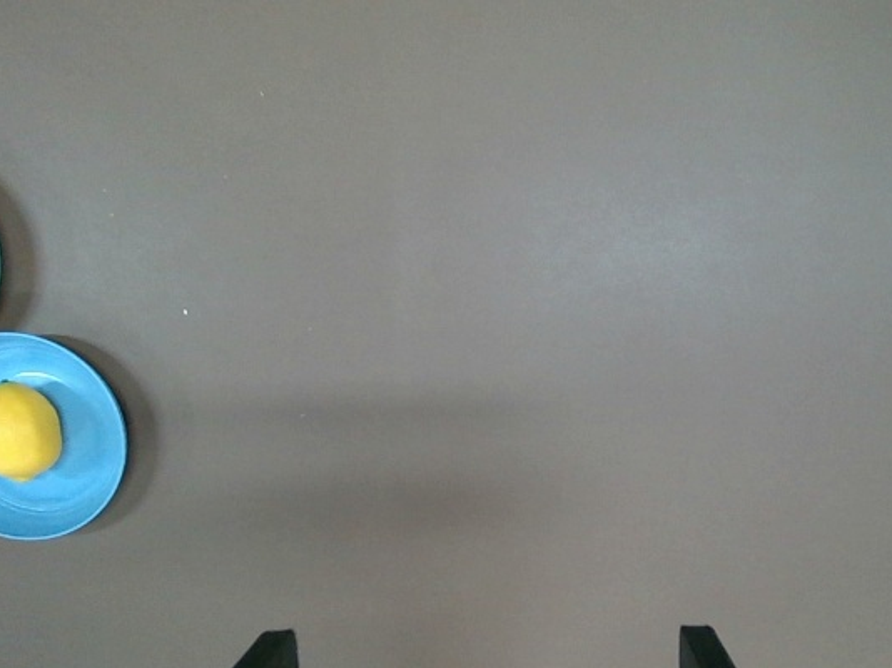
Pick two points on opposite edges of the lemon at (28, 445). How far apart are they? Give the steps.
Actual size ~ 8.5 cm
Edges: (28, 386), (28, 480)
Apparent size = 480 - 386 = 94 px
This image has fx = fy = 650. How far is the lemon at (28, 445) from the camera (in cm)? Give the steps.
Distance from the camera = focal length * actual size / apparent size = 650 * 8.5 / 94 = 58.8 cm
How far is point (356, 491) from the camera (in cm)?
63.0
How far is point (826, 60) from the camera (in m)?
0.563
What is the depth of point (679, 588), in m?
0.641
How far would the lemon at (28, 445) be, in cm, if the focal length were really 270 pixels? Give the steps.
Distance from the camera = focal length * actual size / apparent size = 270 * 8.5 / 94 = 24.4 cm
